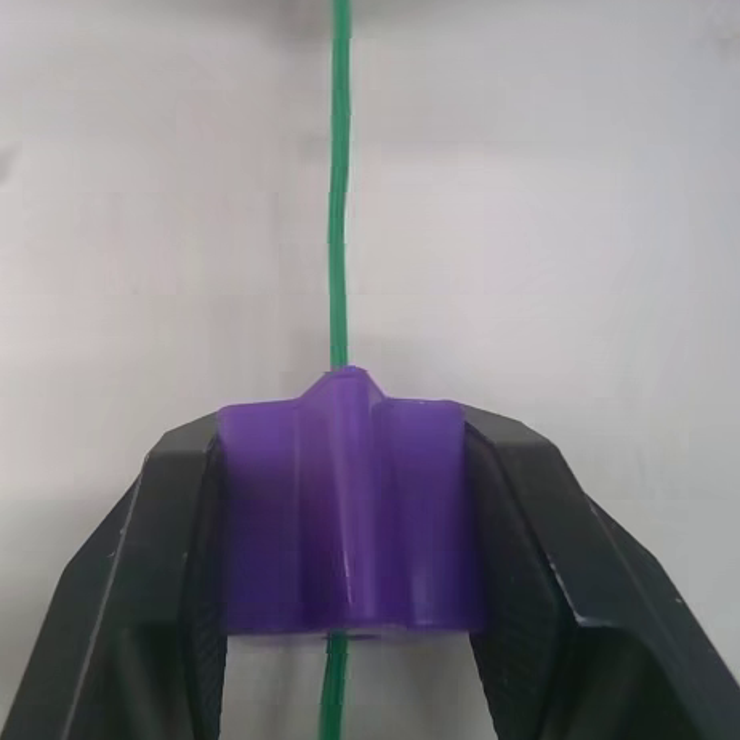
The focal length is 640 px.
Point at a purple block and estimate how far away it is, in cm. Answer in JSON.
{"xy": [351, 519], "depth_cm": 7.1}
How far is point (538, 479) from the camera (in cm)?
7.1
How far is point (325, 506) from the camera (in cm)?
7.5
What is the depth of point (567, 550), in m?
0.06
